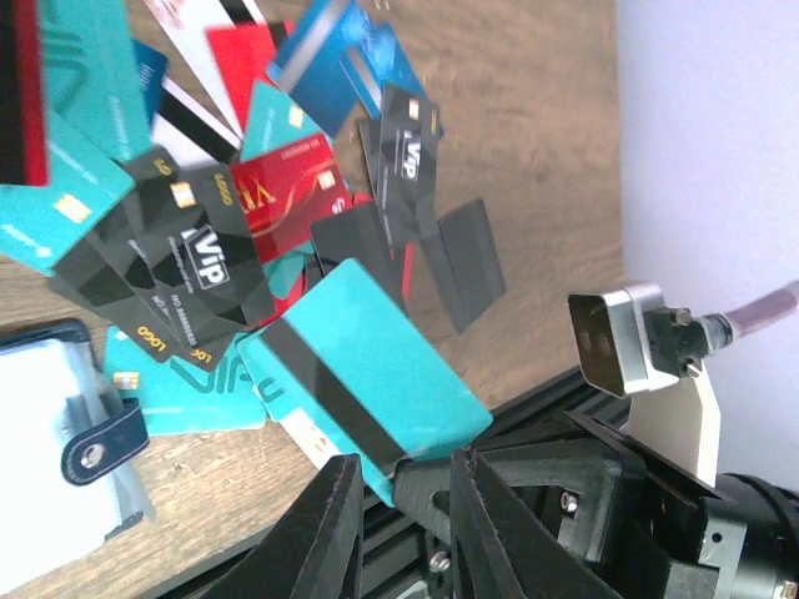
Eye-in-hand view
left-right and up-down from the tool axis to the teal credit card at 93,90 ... left: 14.0 cm; up: 6.7 cm
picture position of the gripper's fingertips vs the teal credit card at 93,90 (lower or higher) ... lower
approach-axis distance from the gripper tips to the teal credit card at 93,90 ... 16.4 cm
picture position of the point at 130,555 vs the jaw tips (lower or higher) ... lower
